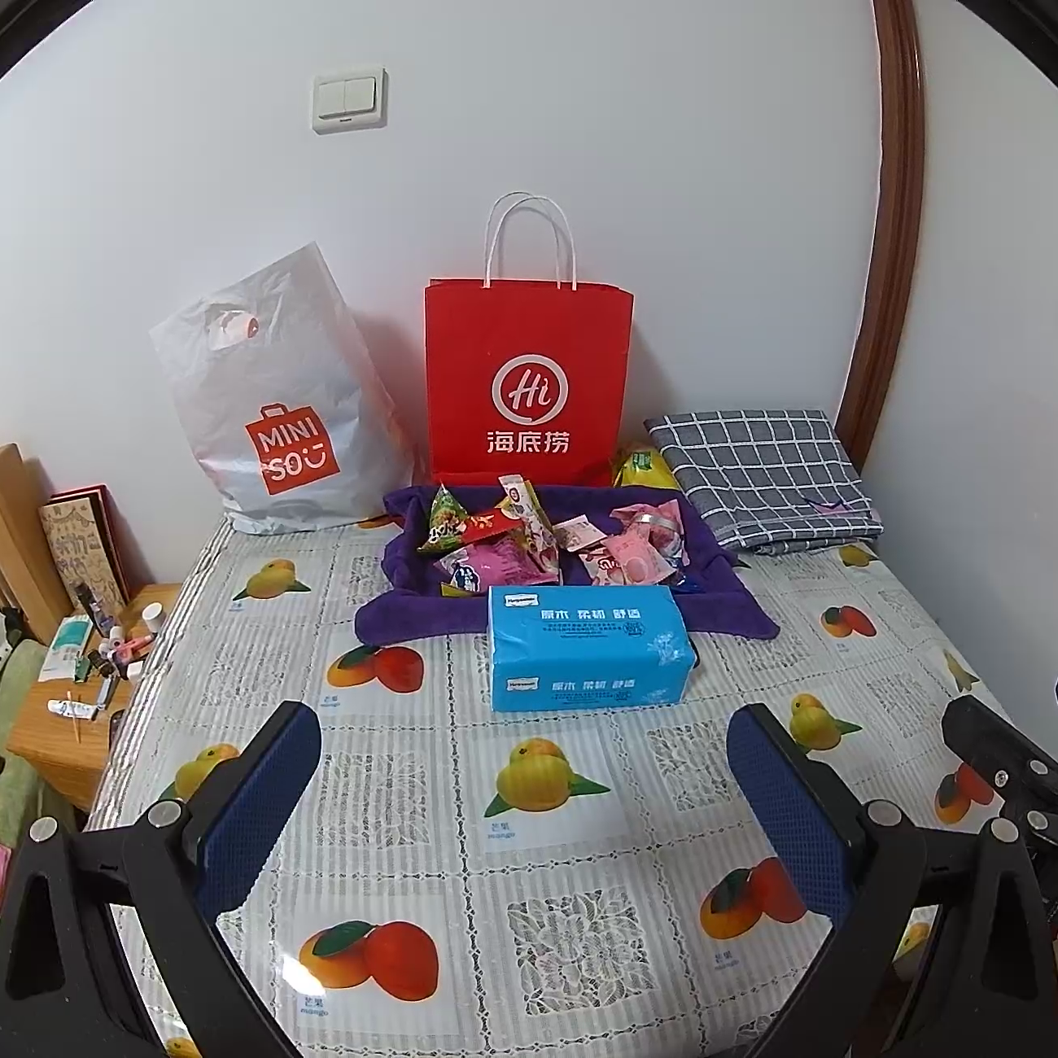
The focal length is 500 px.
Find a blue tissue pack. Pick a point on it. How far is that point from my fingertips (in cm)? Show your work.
Where the fingertips would meet: pixel (523, 695), depth ≈ 13.1 cm
Blue tissue pack: pixel (566, 644), depth ≈ 36.0 cm
Forward = object depth - fingertip depth = 36.0 - 13.1 = 22.9 cm
Right of the fingertips ≈ 3.1 cm
Down from the fingertips ≈ 2.3 cm
Total distance = √(forward² + right² + down²) = √(22.9² + 3.1² + 2.3²) = 23.2 cm
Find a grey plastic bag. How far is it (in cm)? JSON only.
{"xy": [286, 409], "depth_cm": 46.1}
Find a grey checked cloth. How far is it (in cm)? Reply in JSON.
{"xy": [774, 483], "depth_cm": 63.4}
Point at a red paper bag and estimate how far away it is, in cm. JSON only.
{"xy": [525, 369], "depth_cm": 51.6}
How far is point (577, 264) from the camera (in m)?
0.553
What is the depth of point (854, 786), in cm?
31.0
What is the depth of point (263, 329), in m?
0.384
